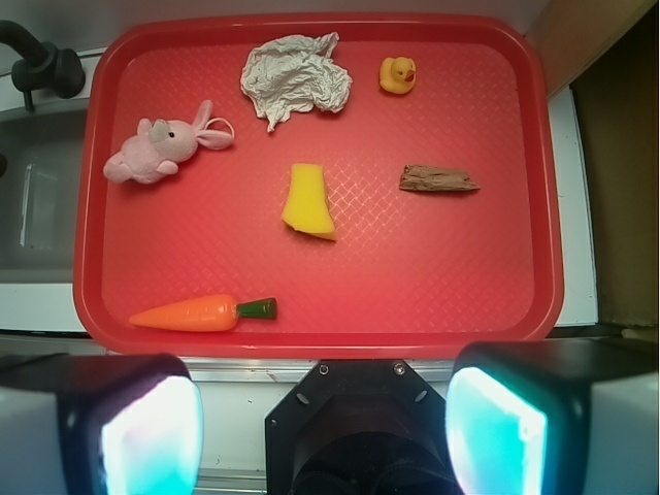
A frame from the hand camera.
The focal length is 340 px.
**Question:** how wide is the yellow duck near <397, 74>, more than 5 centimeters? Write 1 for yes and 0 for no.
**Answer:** 0

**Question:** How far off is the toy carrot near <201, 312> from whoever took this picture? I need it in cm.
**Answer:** 27.4 centimeters

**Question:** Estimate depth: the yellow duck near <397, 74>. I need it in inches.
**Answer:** 11.5 inches

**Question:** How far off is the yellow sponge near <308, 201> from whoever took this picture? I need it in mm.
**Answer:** 269 millimeters

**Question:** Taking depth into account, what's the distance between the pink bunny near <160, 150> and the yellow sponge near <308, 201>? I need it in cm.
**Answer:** 13.2 centimeters

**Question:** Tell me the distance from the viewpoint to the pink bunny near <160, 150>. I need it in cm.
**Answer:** 27.7 centimeters

